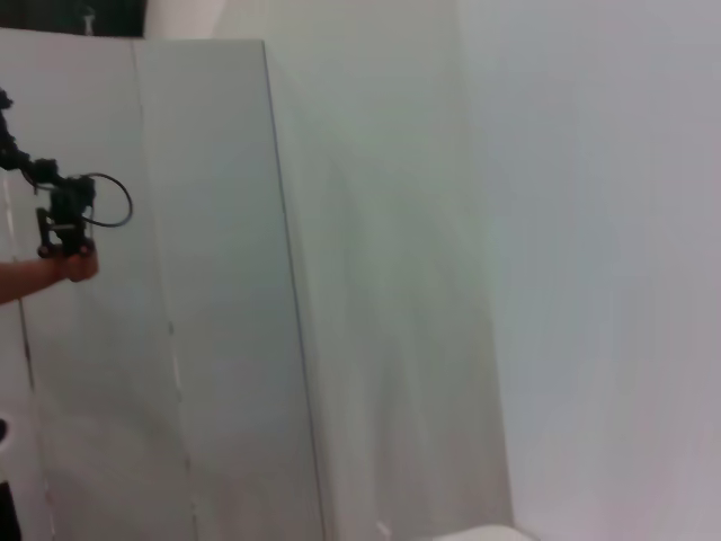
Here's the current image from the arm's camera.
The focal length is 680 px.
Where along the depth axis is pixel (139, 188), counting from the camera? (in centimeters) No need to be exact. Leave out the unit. 157
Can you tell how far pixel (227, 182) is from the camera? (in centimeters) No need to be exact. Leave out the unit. 161
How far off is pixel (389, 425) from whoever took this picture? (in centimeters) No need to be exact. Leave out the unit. 115
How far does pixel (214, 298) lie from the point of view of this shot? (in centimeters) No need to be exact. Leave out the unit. 165
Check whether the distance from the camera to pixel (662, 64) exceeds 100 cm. No.
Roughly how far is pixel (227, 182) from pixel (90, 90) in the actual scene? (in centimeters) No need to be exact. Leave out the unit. 34
